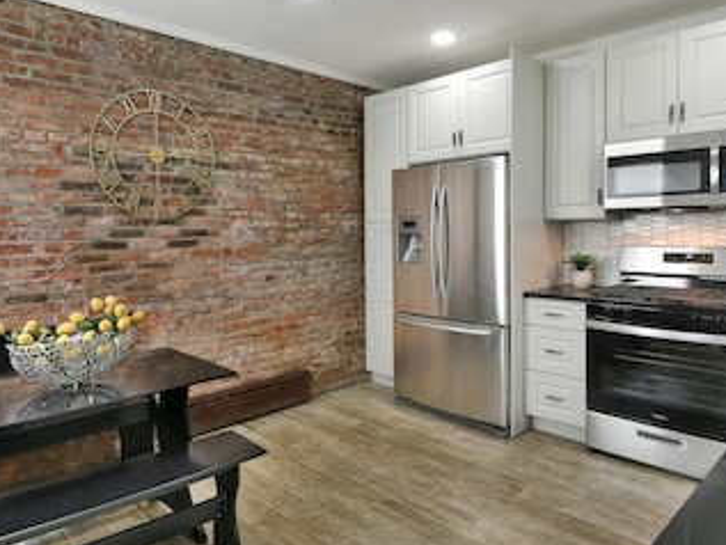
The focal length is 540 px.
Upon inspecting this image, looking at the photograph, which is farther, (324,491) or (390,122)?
(390,122)

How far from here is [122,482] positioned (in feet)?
6.36

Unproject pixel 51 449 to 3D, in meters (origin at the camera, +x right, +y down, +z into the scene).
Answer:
(-1.67, 0.93, 2.81)

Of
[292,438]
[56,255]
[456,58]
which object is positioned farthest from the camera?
[456,58]

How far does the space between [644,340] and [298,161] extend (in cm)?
249

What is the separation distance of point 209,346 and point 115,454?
0.83 metres

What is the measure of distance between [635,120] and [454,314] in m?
1.60

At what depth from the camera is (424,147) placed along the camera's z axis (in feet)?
12.8

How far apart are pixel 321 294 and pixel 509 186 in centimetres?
163

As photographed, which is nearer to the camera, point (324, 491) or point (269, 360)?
point (324, 491)

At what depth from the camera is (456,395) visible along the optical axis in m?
3.71

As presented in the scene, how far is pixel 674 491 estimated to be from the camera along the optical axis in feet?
9.50

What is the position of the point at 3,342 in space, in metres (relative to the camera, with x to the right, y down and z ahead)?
(-1.73, 0.33, 2.47)

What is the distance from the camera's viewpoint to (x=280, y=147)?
12.6 ft

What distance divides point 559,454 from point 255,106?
292 centimetres

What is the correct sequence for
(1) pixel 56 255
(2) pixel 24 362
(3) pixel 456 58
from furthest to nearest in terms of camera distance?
(3) pixel 456 58 > (1) pixel 56 255 > (2) pixel 24 362

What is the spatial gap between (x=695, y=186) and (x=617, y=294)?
28.1 inches

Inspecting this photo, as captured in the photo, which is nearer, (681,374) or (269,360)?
(681,374)

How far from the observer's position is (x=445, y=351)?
376 centimetres

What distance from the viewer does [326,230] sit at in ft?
13.8

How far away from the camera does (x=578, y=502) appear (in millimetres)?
2757

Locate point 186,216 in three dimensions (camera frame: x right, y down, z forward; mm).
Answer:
(-1142, -370, 3347)

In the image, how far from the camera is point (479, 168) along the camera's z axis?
3.49 metres
